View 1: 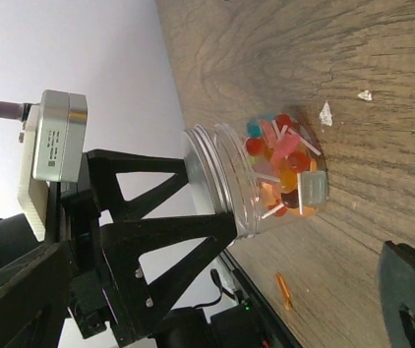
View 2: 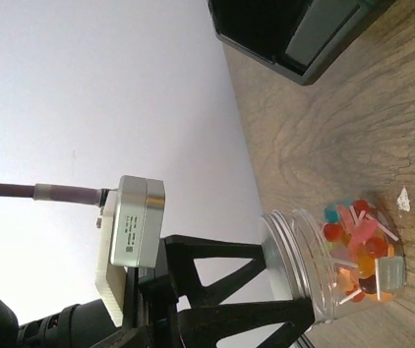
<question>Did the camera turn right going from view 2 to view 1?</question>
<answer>yes</answer>
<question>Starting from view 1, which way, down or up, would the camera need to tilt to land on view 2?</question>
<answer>up</answer>
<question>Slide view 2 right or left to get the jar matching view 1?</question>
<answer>left</answer>
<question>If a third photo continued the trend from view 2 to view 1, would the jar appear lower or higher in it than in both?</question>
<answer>higher</answer>
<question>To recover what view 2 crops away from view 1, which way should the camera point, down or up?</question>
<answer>down</answer>
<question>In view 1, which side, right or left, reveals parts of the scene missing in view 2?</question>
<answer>right</answer>
